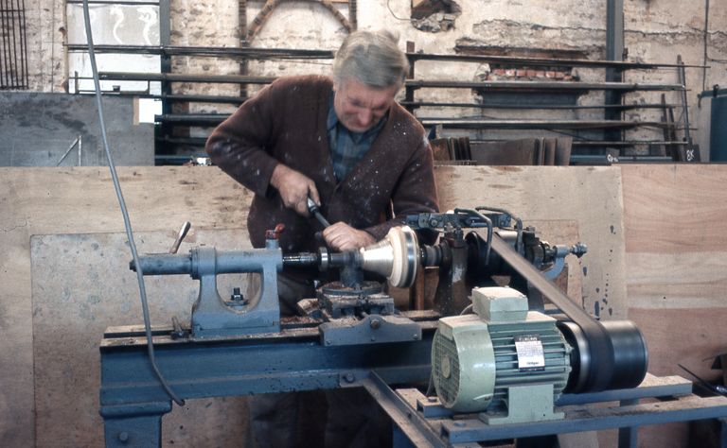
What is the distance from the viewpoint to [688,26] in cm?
540

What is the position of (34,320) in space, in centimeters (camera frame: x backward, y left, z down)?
(-220, 110, 33)

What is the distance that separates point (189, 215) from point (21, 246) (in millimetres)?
553

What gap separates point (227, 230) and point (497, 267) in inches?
50.1

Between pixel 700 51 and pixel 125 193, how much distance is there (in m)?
4.99

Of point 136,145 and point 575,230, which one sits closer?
point 575,230

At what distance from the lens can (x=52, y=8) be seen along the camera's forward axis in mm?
4418

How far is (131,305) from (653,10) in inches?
191

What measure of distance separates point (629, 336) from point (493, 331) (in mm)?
210

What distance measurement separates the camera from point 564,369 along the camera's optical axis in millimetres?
953

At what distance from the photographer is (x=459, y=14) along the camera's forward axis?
497 cm

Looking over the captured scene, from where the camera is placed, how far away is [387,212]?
2.01 m

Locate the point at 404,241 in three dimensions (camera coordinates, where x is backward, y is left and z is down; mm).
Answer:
(-1225, -77, 33)

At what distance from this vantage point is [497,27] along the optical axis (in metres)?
5.05

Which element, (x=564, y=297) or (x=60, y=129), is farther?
(x=60, y=129)

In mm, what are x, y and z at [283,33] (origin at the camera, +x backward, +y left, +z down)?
(-4625, 564, -1344)

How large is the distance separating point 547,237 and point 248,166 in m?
1.23

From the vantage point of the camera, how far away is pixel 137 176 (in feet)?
7.41

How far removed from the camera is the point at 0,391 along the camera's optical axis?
220 cm

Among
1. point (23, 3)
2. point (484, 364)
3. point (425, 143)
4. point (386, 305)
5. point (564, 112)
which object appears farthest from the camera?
point (564, 112)

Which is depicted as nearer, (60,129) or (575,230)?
(575,230)

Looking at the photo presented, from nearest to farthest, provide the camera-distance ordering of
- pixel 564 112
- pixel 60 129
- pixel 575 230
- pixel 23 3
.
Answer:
pixel 575 230 → pixel 60 129 → pixel 23 3 → pixel 564 112

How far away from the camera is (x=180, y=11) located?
4.53m
